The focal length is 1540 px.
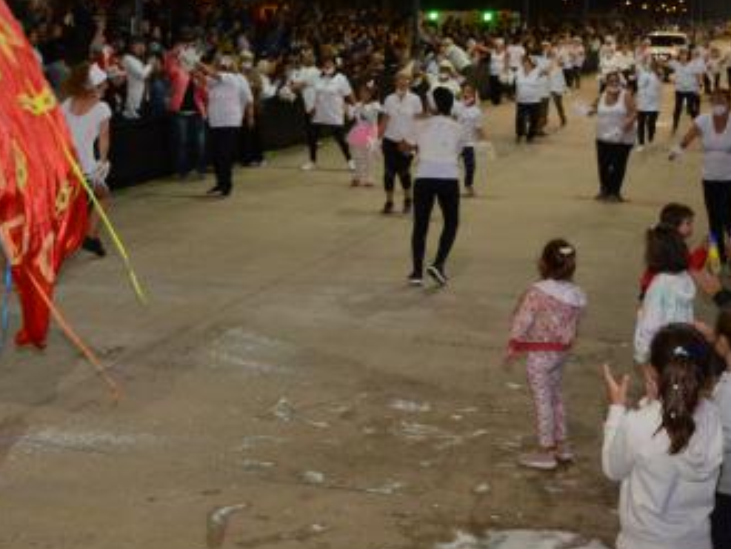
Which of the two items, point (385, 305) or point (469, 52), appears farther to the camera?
point (469, 52)

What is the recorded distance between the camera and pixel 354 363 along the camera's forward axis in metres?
10.8

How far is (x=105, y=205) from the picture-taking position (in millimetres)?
18061

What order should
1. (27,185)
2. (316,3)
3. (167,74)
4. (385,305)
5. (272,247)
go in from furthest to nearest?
1. (316,3)
2. (167,74)
3. (272,247)
4. (385,305)
5. (27,185)

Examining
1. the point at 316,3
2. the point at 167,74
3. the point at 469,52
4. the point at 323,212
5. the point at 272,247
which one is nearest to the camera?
the point at 272,247

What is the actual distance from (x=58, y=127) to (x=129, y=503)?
2.26 m

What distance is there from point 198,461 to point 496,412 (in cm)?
210

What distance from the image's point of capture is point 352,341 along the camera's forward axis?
11518 millimetres

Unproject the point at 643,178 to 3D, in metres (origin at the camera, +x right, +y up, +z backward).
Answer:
(3.99, 1.38, -22.56)

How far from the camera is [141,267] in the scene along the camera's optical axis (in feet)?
46.9

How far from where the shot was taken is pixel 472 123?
56.2 feet

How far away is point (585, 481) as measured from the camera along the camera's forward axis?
27.4 ft

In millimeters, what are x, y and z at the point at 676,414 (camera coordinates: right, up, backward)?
(1034, -466, -5265)

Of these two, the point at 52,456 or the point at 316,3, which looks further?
the point at 316,3

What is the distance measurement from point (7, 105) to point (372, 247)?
25.9 feet

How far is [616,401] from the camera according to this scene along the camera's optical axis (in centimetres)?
539

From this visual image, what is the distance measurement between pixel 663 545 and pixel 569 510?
2.62 m

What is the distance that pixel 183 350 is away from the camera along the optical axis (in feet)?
36.2

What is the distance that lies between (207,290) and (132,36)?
10.0 meters

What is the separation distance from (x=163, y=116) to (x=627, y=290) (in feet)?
30.7

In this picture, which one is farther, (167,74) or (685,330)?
(167,74)

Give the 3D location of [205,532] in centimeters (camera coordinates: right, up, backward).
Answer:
(-77, -123, -738)

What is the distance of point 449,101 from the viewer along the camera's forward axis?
13789 millimetres
